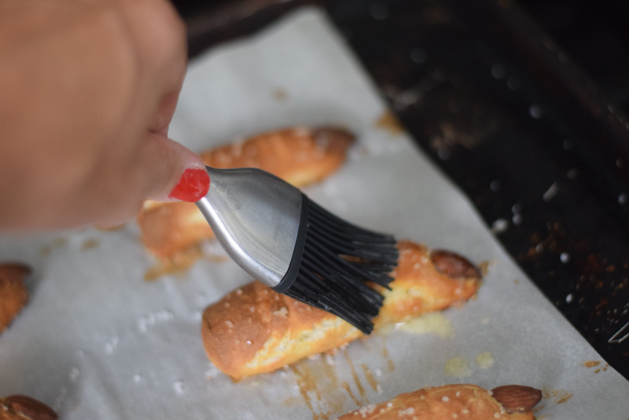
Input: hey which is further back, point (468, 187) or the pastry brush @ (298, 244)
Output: point (468, 187)
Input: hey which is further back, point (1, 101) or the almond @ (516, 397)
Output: the almond @ (516, 397)
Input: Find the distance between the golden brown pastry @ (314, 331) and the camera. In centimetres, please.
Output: about 23.5 centimetres
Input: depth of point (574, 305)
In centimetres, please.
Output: about 24.4 centimetres
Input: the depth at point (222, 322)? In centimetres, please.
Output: about 23.7 centimetres
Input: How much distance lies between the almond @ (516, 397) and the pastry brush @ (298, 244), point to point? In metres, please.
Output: about 0.091 metres
